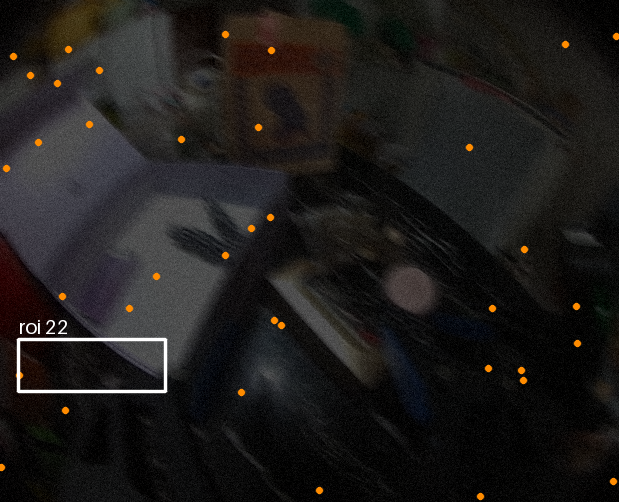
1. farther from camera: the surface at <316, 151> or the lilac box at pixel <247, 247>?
the surface at <316, 151>
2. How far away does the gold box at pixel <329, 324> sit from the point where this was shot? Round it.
15 cm
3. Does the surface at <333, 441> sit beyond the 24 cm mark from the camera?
nope
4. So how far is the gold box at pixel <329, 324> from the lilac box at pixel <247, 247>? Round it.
8 cm
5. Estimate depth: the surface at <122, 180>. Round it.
23 cm
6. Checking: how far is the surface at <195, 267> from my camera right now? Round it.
22 cm
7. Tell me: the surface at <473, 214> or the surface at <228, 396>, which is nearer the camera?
the surface at <228, 396>
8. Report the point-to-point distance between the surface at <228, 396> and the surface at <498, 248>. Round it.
174 cm
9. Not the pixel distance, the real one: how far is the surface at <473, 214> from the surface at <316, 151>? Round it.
61 cm
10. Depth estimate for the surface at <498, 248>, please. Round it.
123 cm
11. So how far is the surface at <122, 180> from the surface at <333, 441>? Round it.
36 cm
